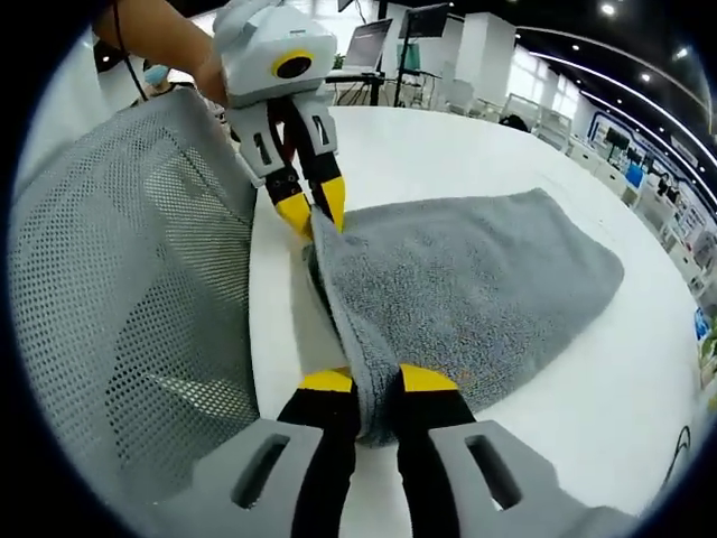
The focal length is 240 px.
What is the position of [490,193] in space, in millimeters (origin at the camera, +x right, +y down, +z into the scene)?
(170, -98, 297)

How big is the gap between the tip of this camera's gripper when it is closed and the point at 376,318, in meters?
0.03

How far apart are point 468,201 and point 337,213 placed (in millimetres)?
144

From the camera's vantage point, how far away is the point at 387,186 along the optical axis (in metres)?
0.28

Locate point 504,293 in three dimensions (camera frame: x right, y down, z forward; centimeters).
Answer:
(10.3, 2.4, 16.2)

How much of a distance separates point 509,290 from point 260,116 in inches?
9.23

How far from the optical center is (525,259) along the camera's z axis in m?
0.19

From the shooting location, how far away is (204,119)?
7.15 inches

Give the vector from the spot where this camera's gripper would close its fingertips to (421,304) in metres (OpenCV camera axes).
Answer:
(0.022, -0.028, 0.024)

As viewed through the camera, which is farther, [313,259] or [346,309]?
[313,259]

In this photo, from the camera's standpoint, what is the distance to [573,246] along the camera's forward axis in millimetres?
209

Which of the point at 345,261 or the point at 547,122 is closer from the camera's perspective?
the point at 345,261

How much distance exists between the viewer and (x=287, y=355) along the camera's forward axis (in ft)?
0.43

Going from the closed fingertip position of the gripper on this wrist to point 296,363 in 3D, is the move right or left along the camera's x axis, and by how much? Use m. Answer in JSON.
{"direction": "left", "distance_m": 0.056}

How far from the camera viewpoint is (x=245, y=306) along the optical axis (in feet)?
0.52

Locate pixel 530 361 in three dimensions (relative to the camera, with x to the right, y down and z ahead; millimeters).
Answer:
(109, 67, 124)

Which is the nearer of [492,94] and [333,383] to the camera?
[333,383]

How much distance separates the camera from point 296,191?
0.551ft

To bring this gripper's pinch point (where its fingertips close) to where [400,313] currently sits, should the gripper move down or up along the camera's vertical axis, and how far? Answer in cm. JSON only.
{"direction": "up", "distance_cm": 2.4}

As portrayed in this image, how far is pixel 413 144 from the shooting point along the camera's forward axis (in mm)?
408

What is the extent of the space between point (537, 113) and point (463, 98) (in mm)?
1193

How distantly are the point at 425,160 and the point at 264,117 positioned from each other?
10.74 inches

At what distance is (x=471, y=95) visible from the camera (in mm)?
2566

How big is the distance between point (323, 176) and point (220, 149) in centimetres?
14.6

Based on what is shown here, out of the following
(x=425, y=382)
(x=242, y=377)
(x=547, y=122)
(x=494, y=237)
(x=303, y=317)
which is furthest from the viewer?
(x=547, y=122)

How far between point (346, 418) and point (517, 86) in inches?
246.93

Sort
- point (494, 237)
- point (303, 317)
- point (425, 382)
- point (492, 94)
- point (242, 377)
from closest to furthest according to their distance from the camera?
1. point (425, 382)
2. point (242, 377)
3. point (303, 317)
4. point (494, 237)
5. point (492, 94)
